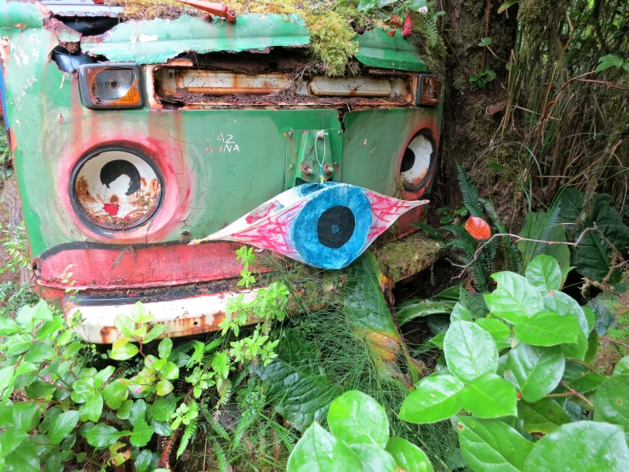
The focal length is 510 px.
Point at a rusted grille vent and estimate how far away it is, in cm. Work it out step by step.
Position in the image: (278, 89)
Endpoints: (156, 87), (414, 94)
Apparent size = √((414 - 156)² + (94 - 87)²) = 258 px
Actual size ≈ 63.1 cm
Depth = focal length · actual size / apparent size = 510 · 63.1 / 258 = 124.7 cm
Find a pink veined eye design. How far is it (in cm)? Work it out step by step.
Position in the image: (318, 223)
Endpoints: (192, 242), (427, 201)
Apparent size = √((427 - 192)² + (242 - 201)²) = 239 px
Actual size ≈ 57.6 cm
Depth = focal length · actual size / apparent size = 510 · 57.6 / 239 = 122.9 cm
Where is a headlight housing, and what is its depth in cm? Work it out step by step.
Position in the image: (116, 188)
Endpoints: (71, 192), (162, 184)
Apparent size = √((162 - 71)² + (192 - 184)²) = 91 px
Actual size ≈ 21.7 cm
Depth = focal length · actual size / apparent size = 510 · 21.7 / 91 = 121.6 cm
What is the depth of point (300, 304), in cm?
129.8
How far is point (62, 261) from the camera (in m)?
1.207
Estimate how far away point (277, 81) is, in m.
1.255
